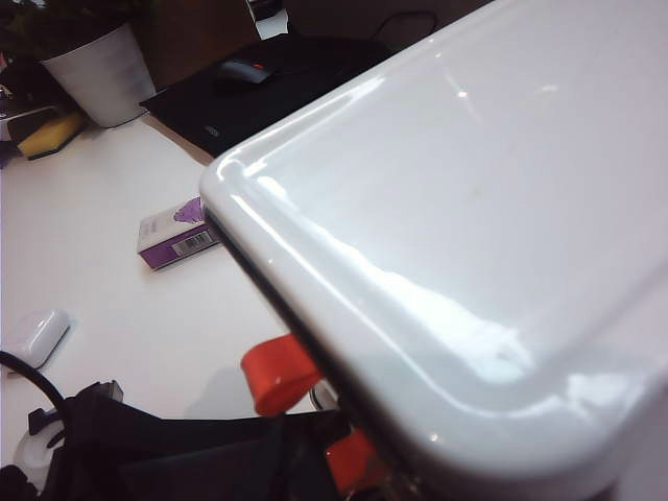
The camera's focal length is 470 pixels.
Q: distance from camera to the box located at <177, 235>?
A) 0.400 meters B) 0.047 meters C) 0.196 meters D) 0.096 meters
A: A
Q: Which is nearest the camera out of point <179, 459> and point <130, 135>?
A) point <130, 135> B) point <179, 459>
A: B
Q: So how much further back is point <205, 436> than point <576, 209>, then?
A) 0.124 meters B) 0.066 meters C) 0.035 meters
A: B
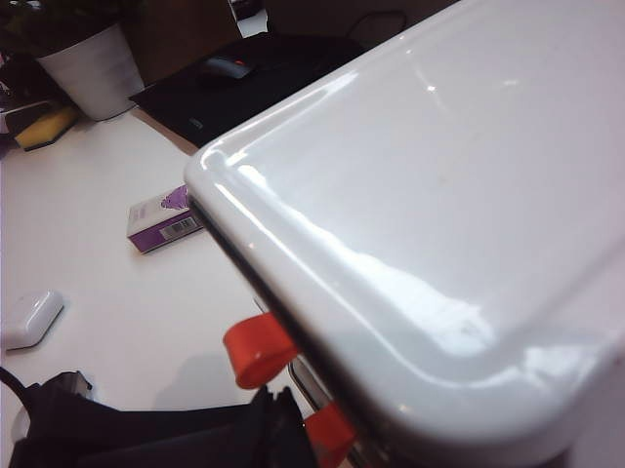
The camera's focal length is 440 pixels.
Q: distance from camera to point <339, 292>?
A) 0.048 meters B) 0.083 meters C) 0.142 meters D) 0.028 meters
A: B
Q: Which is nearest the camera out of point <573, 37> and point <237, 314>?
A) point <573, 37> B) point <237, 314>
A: A
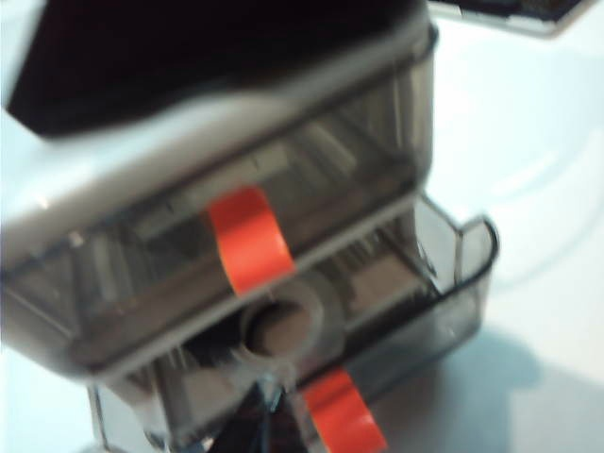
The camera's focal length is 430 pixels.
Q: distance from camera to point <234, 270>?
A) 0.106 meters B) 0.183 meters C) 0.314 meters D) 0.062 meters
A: A
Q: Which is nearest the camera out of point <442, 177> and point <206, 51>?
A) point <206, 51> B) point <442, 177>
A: A
